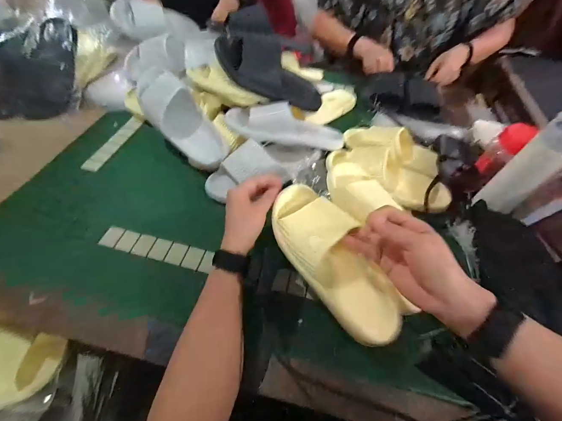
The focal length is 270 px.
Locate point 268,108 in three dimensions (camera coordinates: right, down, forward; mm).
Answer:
(-26, -217, 576)

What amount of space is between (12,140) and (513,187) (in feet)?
3.35

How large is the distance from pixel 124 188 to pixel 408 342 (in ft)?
2.09

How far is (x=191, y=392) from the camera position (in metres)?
0.33

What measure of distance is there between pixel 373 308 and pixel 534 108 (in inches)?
25.28

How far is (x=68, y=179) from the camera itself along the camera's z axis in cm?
55.6

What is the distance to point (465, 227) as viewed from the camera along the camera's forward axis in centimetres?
51.9

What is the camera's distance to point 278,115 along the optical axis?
0.57 m

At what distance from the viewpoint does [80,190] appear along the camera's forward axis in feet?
1.83

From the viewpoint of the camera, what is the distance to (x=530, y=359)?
26.2cm

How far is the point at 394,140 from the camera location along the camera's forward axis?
0.58 meters

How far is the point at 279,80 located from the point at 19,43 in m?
0.61

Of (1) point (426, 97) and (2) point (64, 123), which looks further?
(1) point (426, 97)

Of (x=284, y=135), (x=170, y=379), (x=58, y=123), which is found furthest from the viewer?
(x=58, y=123)

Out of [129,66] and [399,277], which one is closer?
[399,277]

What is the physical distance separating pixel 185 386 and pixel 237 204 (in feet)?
0.79

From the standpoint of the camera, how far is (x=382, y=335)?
36.4 centimetres

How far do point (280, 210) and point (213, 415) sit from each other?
277 mm

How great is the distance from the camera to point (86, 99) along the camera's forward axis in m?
0.70

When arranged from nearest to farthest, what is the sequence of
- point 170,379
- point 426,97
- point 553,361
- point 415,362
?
point 553,361 → point 170,379 → point 415,362 → point 426,97

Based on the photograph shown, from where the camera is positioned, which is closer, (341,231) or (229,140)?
(341,231)

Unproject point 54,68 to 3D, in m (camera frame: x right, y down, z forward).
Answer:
(-0.557, -0.349, 0.661)

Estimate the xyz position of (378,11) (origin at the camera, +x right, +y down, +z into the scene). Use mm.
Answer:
(300, -609, 830)
